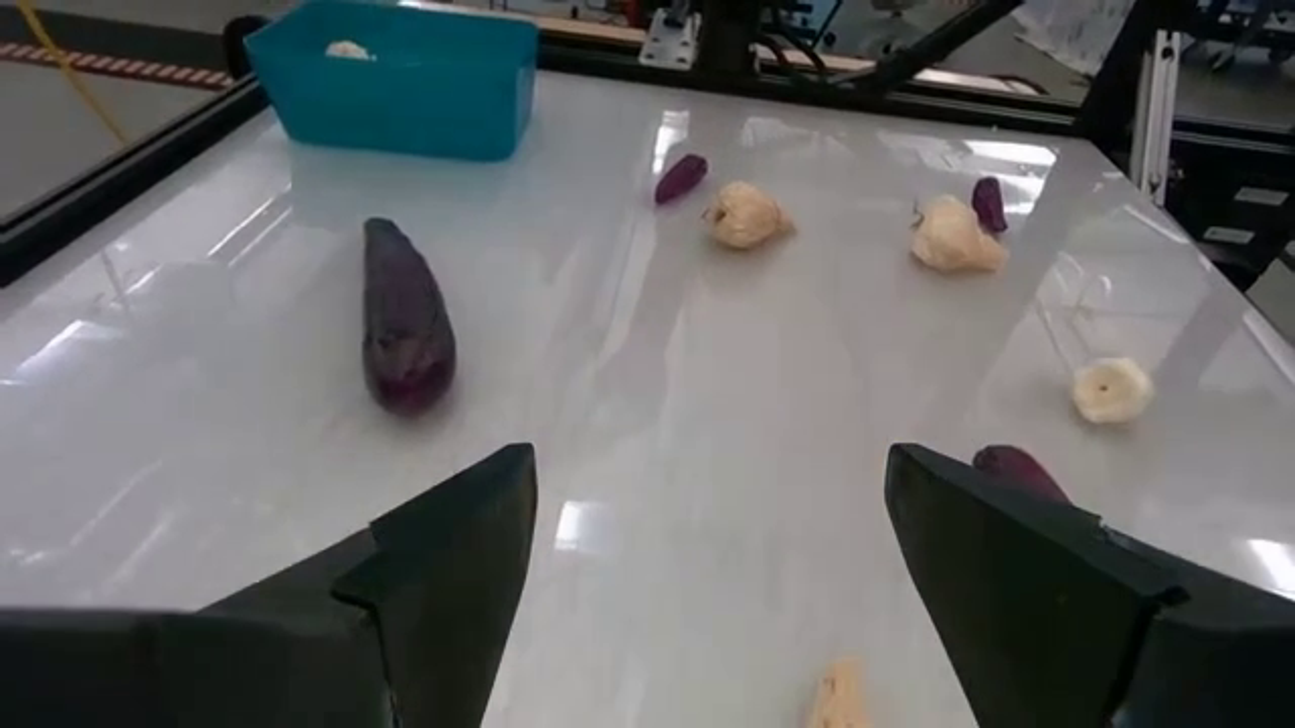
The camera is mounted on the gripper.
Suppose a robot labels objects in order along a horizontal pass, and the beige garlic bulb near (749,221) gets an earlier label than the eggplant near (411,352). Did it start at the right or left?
Right
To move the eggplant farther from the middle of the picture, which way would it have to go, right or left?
Left
